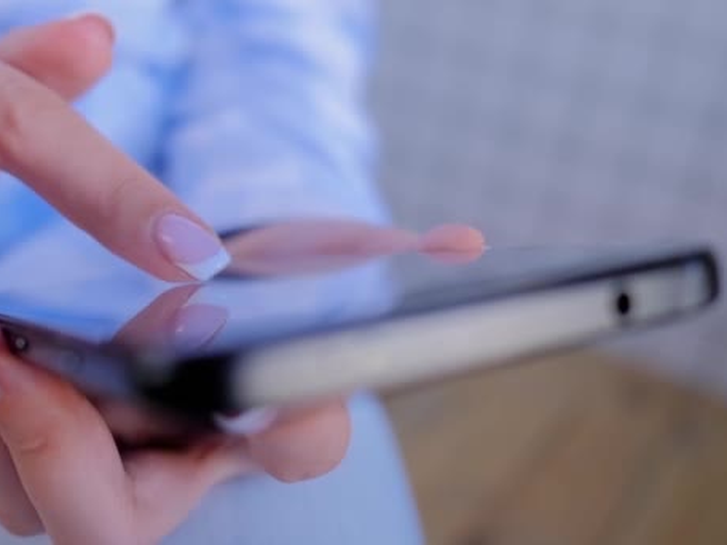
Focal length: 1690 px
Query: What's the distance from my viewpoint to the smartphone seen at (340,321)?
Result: 25.8 cm.
